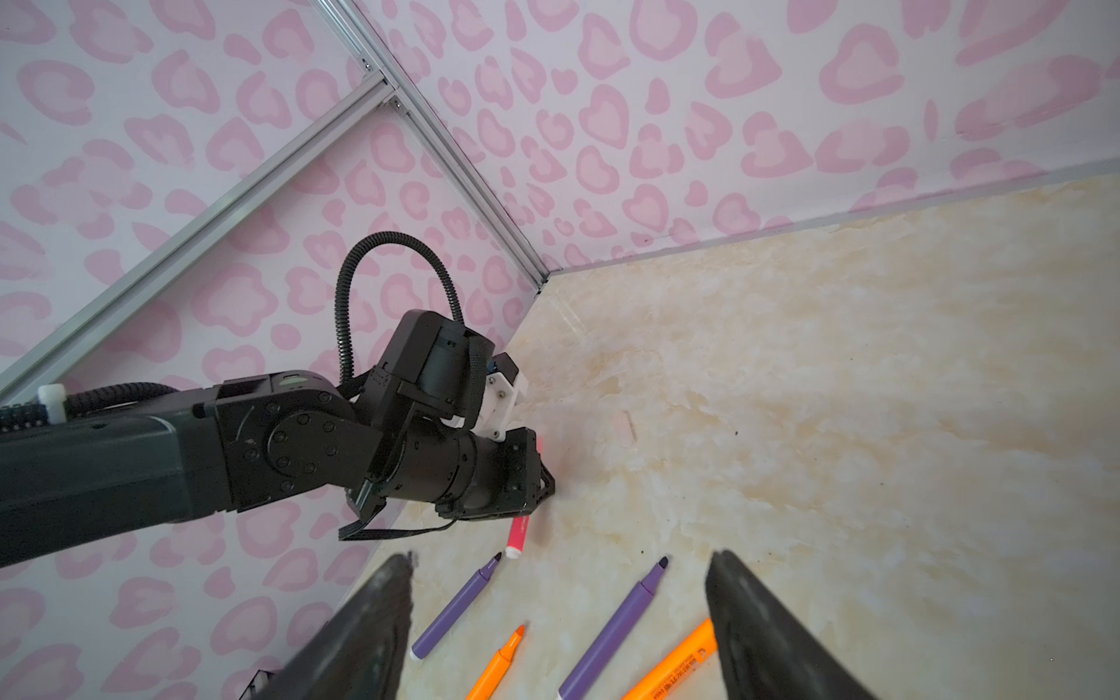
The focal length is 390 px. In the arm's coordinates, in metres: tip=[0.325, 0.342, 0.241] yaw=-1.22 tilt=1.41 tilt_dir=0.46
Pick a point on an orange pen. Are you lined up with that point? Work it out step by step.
Orange pen: at (503, 654)
Going straight down, the gripper lands: below the image
Offset right in the image ~ -0.205 m
Offset up in the image ~ 0.071 m
Image right, in the arm's axes = (cos(yaw), sin(yaw)) = (cos(-1.22), sin(-1.22)) = (0.344, -0.939)
Image up, in the arm's axes = (-sin(yaw), cos(yaw)) = (0.939, 0.344)
Move = offset right * image right + offset up * image up = -0.205 * (0.344, -0.939) + 0.071 * (0.939, 0.344) = (-0.004, 0.217) m
Goal = tip + move = (0.325, 0.342) + (-0.004, 0.217) = (0.321, 0.559) m
Distance to move = sqrt((-0.004)**2 + 0.217**2) = 0.217 m
Lined up (within 0.02 m)? 0.217 >= 0.02, so no
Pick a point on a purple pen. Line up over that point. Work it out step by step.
Purple pen: at (627, 606)
Going straight down, the gripper lands: below the image
Offset right in the image ~ -0.085 m
Offset up in the image ~ 0.079 m
Image right, in the arm's axes = (cos(yaw), sin(yaw)) = (cos(-1.22), sin(-1.22)) = (0.344, -0.939)
Image up, in the arm's axes = (-sin(yaw), cos(yaw)) = (0.939, 0.344)
Move = offset right * image right + offset up * image up = -0.085 * (0.344, -0.939) + 0.079 * (0.939, 0.344) = (0.045, 0.107) m
Goal = tip + move = (0.325, 0.342) + (0.045, 0.107) = (0.370, 0.449) m
Distance to move = sqrt(0.045**2 + 0.107**2) = 0.116 m
Lined up before the move (within 0.02 m)? 0.116 >= 0.02, so no
